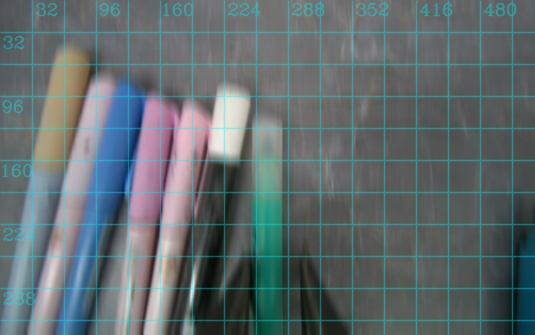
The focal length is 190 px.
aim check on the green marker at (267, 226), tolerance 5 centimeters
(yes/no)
Yes
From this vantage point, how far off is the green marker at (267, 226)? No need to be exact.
8 centimeters
